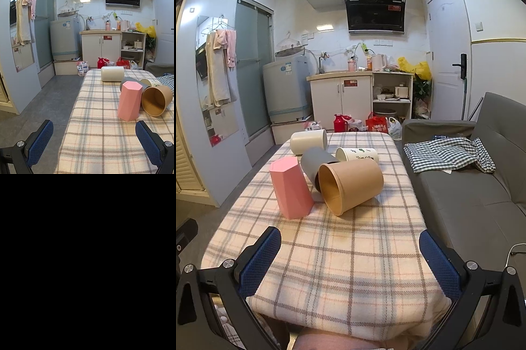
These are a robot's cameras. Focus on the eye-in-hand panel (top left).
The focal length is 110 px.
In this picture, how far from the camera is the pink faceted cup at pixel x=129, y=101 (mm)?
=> 261 millimeters
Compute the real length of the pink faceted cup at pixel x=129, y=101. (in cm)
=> 11.1 centimeters
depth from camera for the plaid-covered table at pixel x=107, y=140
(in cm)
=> 23.4 centimeters
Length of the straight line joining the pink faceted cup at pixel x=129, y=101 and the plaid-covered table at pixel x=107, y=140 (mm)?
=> 109 millimeters
